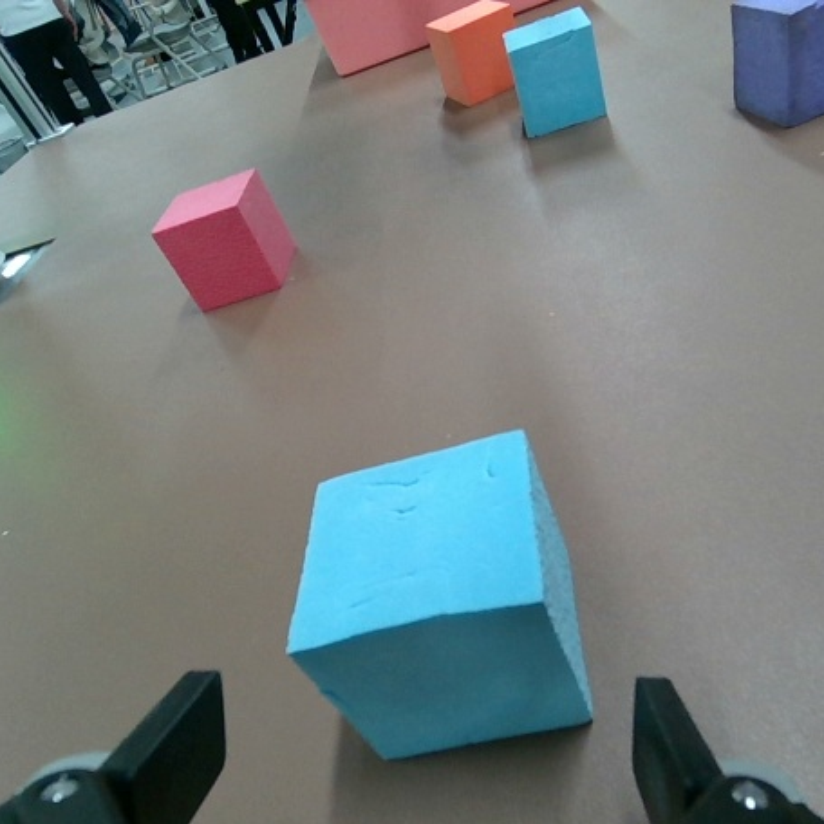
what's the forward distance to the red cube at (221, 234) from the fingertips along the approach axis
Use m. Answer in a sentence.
Along the gripper's pointing direction, the red cube at (221, 234) lies ahead of the fingertips by 0.293 metres.
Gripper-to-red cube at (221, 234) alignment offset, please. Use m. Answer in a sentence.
Depth aside, aligning with the red cube at (221, 234) needs a move of 0.149 metres left and 0.154 metres up.
